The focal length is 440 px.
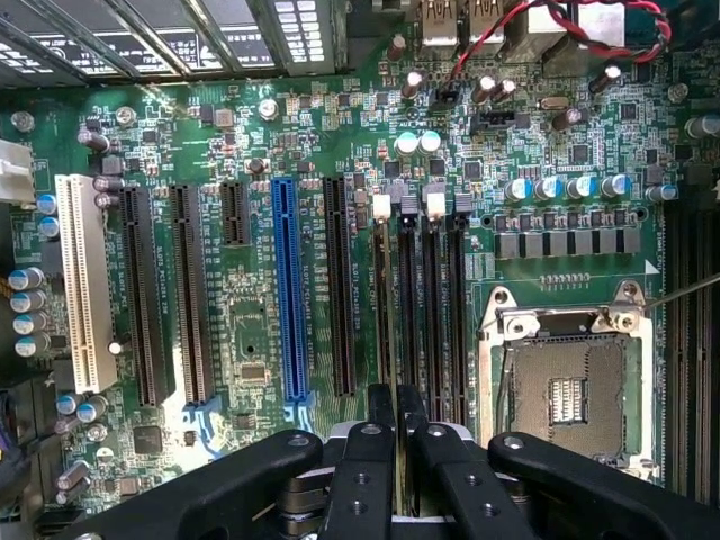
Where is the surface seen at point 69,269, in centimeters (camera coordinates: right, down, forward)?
(-11.3, -0.2, 17.0)

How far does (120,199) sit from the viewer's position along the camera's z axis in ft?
0.58

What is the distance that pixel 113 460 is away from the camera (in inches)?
7.55

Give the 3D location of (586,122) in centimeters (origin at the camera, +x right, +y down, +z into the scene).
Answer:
(9.6, -6.5, 18.5)

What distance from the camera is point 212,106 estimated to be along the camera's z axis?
0.597 ft

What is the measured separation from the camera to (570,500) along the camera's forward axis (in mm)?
89

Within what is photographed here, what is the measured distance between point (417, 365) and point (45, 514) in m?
0.17

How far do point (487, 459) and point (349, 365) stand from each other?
0.09 meters

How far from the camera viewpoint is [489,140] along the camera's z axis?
0.608 ft

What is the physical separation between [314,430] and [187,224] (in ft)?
0.34

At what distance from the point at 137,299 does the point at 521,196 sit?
16.2 cm

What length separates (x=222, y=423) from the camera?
0.631 feet

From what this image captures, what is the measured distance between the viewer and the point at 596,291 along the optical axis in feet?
0.62

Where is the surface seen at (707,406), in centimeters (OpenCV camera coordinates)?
(15.3, 5.8, 19.2)

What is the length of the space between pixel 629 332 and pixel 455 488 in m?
0.15

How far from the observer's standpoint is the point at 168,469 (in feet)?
0.63

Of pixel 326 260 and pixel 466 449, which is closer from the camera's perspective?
pixel 466 449

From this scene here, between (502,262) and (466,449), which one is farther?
(502,262)

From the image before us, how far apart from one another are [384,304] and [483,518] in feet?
0.39

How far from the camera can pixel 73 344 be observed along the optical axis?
17.1cm
